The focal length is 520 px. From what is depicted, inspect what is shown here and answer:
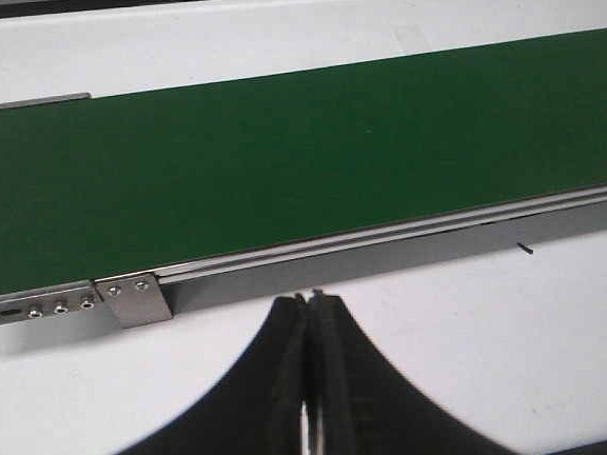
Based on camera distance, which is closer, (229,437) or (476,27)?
(229,437)

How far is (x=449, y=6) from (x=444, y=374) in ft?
1.329

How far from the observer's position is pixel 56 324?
0.359m

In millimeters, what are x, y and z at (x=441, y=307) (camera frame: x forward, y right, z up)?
(375, 99, -57)

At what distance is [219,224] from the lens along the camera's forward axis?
32.4 centimetres

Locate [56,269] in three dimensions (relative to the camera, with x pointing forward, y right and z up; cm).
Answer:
(30.5, -14.4, -2.4)

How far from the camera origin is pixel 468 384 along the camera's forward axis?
346mm

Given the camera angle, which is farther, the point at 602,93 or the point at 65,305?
the point at 602,93

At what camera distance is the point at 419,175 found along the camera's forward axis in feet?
1.144

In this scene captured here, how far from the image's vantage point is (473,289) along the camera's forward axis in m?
0.383

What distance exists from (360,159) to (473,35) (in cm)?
27.6

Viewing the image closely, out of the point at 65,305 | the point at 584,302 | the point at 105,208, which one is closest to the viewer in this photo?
the point at 65,305

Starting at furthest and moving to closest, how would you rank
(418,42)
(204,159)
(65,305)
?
(418,42) > (204,159) > (65,305)

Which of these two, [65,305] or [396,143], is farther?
[396,143]

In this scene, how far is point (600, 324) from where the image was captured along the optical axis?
0.371m

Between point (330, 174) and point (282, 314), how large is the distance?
24.8cm

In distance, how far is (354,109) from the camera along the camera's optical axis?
1.243 ft

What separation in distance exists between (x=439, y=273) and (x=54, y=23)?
1.471 feet

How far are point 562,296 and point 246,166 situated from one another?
248 millimetres

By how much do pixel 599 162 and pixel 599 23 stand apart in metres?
0.284

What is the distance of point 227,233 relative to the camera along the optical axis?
1.052 feet

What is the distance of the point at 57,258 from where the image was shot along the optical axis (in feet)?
1.012

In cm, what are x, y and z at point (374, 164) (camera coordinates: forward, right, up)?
(35.3, 4.9, 4.3)
